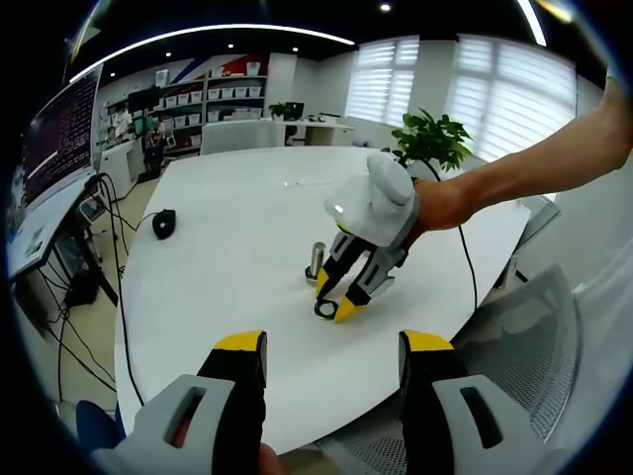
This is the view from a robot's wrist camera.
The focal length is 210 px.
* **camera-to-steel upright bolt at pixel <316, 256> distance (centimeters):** 29.5
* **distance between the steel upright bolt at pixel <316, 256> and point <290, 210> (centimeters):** 24.1
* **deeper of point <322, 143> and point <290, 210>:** point <322, 143>
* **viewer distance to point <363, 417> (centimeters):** 16.8
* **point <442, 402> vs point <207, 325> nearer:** point <442, 402>
